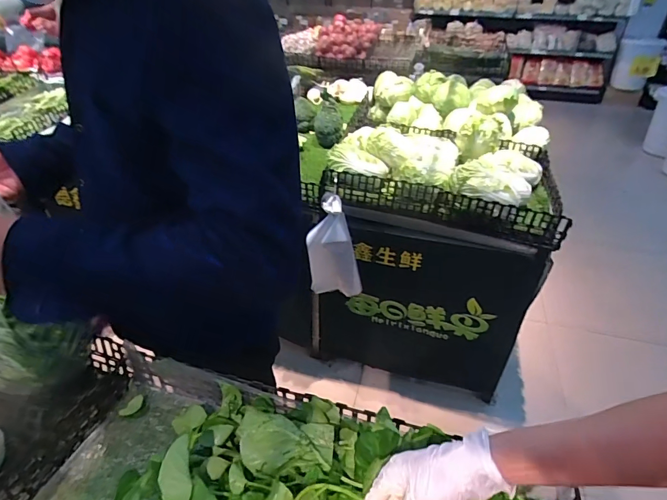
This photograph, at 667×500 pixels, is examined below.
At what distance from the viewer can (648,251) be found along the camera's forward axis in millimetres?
2194

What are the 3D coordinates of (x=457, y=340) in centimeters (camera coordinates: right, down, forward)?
(43.1, 31.3, 140.3)

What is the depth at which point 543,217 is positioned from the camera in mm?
1054

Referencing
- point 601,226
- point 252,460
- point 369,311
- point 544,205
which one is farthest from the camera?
point 601,226

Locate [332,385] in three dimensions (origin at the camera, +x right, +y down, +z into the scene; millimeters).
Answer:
(-2, 531, 1589)

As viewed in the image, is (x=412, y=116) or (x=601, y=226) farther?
(x=601, y=226)

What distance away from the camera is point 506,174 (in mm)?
1212

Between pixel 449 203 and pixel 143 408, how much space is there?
34.50 inches

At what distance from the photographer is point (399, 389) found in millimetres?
1626

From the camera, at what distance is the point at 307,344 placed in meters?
1.633

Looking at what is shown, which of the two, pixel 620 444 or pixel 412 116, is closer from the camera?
pixel 620 444

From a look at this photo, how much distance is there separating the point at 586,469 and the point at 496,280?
3.046ft

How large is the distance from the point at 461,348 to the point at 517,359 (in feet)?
1.427

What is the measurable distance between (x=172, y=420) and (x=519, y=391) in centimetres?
137.8

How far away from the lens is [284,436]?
52.0 cm

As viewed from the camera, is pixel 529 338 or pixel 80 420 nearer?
pixel 80 420

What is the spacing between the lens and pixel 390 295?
1.389m

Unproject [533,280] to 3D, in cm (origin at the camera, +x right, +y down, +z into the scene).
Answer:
(59.6, 9.1, 120.1)

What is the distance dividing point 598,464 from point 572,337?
167.2 centimetres

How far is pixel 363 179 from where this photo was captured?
1.147m

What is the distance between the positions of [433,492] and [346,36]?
2441mm

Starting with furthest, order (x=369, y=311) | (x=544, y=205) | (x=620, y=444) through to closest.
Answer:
1. (x=369, y=311)
2. (x=544, y=205)
3. (x=620, y=444)

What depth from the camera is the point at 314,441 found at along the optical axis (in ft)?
1.739
